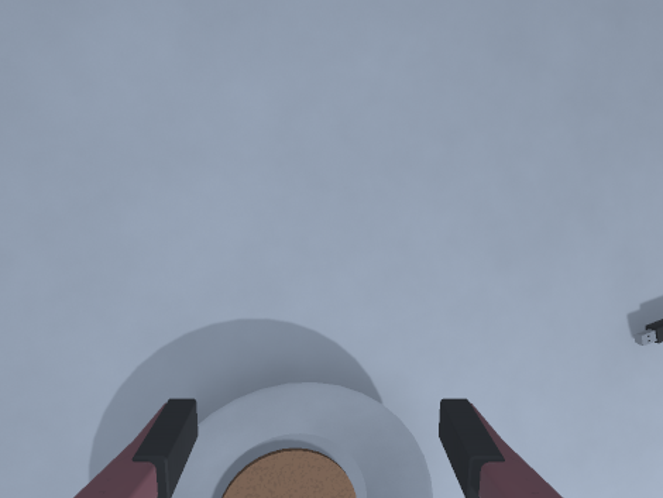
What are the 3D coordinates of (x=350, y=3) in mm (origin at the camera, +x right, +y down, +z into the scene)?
(11, -145, 306)

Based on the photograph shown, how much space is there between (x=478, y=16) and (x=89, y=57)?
234 millimetres

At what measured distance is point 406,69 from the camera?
1.044 feet

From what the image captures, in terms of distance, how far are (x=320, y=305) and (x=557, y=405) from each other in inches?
7.58

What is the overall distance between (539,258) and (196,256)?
9.01 inches

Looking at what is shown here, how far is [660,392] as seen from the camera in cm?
38.8

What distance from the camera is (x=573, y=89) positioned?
35.0 centimetres

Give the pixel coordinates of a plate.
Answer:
(326, 430)

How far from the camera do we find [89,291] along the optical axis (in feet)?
0.915

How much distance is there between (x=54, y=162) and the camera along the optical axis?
0.270 m

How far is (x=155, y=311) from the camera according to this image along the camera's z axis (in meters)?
0.289

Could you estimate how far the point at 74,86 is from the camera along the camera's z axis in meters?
0.271

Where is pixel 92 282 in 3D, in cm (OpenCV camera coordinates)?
(-13.4, 1.9, 27.9)

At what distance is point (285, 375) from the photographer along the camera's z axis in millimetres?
311
